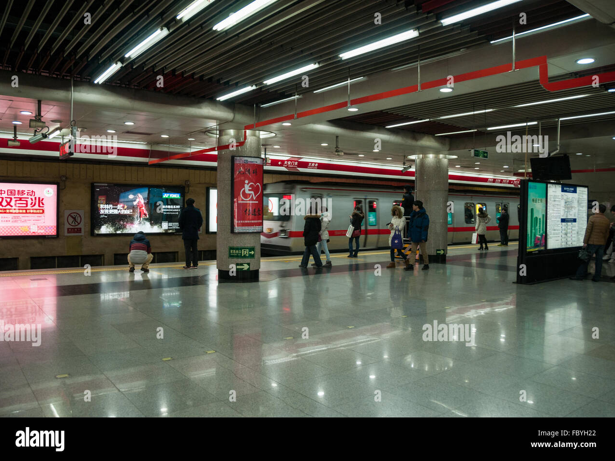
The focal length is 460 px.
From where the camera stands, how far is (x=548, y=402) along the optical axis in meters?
3.51

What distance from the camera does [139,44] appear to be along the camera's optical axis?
5.95 m

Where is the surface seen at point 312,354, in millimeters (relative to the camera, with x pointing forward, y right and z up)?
(4684, 55, -1276)

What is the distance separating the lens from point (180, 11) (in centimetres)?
509

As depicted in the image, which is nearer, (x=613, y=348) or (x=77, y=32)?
(x=613, y=348)

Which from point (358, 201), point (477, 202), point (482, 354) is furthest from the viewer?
point (477, 202)

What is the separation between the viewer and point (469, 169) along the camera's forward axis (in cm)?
2054

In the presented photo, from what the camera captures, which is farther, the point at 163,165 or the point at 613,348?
the point at 163,165

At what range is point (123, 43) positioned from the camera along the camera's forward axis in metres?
6.01

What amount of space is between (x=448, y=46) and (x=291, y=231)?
9.03 metres

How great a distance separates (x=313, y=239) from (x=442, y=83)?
6.09 meters

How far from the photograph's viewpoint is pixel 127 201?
14.6 meters

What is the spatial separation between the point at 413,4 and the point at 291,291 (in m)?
5.10

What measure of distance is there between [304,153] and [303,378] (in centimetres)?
1286

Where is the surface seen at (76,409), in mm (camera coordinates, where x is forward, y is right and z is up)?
(3318, -1681, -1304)

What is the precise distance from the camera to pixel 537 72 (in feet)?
19.6

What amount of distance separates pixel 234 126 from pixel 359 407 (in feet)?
24.1

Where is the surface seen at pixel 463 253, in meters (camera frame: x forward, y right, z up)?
(16.22, 5.55, -0.81)

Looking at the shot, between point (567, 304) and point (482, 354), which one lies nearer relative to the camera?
point (482, 354)

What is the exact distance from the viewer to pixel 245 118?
9433 millimetres

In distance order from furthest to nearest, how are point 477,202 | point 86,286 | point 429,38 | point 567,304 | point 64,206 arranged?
point 477,202
point 64,206
point 86,286
point 567,304
point 429,38

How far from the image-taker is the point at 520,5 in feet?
16.4

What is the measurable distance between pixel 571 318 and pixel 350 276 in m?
4.69
